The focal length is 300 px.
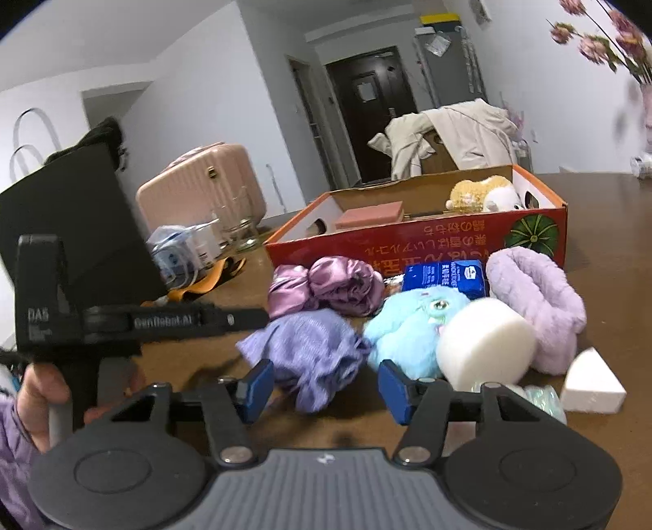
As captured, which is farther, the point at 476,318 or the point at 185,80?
the point at 185,80

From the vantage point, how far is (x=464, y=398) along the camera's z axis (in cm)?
8.8

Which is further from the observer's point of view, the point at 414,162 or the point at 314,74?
the point at 314,74

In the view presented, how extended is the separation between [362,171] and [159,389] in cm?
500.3

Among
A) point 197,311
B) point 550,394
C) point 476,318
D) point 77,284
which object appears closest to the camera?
point 550,394

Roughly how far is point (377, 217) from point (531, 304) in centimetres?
30.8

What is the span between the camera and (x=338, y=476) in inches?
1.93

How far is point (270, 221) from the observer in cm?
80.0

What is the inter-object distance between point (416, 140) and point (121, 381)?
1.206 m

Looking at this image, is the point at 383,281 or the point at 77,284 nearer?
the point at 383,281

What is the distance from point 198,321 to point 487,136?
3.827 ft

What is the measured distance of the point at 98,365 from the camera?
0.145 meters

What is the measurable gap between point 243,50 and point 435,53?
6.026ft

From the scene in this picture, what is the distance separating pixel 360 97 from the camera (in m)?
3.963

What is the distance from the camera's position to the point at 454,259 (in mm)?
277

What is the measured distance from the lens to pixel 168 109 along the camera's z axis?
2615 mm

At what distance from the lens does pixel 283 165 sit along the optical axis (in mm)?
2742

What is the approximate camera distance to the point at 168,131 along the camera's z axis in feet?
9.062

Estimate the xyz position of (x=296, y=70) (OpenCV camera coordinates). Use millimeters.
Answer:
(-402, -2881, 3116)

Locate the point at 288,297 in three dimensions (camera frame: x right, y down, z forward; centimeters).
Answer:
(-3.8, 0.3, 29.8)

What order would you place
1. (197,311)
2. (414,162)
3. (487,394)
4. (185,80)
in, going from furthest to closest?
(185,80) > (414,162) > (197,311) > (487,394)

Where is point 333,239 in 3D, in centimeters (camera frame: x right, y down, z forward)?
(0.7, -5.6, 30.7)

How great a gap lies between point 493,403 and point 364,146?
16.209 ft
